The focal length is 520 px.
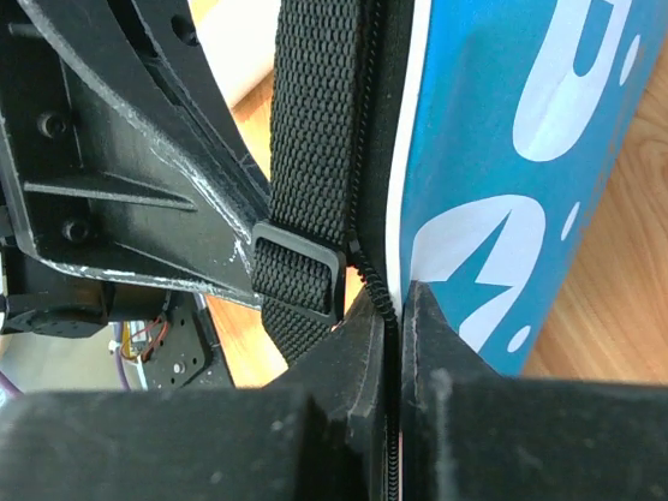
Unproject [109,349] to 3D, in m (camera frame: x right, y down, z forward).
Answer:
(-0.247, 0.109, 0.608)

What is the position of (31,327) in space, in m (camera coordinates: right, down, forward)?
(-0.231, 0.059, 0.427)

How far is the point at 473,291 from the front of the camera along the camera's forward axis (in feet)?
0.55

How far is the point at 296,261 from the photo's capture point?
0.11 metres

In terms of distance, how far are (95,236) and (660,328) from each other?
0.26 meters

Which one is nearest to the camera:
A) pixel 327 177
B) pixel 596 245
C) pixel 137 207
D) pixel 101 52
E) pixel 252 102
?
pixel 327 177

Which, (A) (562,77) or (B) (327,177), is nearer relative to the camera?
(B) (327,177)

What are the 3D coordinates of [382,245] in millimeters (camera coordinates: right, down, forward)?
(10, -1, 108)

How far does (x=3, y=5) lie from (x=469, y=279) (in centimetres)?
14.2

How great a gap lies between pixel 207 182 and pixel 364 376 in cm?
6.6

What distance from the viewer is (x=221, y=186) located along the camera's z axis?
4.91 inches

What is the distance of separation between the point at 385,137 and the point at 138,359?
520 mm

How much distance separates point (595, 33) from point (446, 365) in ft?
0.45

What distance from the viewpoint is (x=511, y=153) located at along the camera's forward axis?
0.15m

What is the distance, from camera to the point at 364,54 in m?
0.09

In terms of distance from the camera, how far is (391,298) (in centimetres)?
11.0

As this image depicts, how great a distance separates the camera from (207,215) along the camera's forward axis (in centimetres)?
12.9

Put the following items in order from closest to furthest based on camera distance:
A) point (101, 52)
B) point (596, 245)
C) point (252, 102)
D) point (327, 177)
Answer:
point (327, 177) → point (101, 52) → point (596, 245) → point (252, 102)

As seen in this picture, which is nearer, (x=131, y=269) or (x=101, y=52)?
(x=101, y=52)

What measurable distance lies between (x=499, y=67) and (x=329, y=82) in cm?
5.4

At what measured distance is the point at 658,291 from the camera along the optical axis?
249 millimetres

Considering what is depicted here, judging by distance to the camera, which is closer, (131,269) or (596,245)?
(131,269)

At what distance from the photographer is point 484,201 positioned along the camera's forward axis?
148 mm
